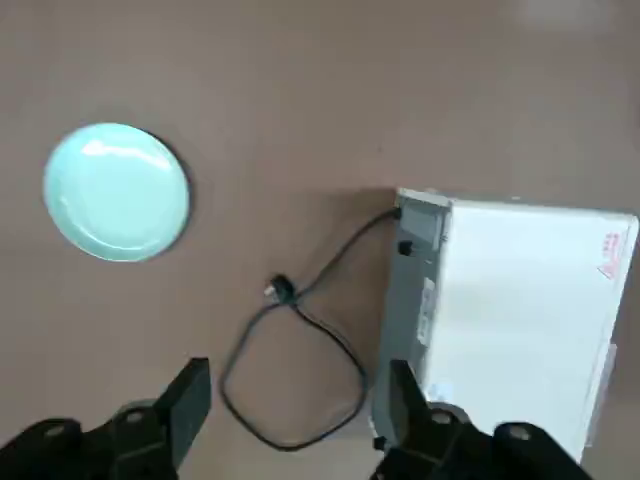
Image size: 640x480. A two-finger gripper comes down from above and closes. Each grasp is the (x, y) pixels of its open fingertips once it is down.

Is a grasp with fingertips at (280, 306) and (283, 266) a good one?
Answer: Yes

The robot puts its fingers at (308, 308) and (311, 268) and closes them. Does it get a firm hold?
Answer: No

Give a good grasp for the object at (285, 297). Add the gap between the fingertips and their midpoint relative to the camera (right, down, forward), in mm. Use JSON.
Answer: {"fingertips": [[277, 303], [285, 269]], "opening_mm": 54, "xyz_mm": [-59, 61, 573]}

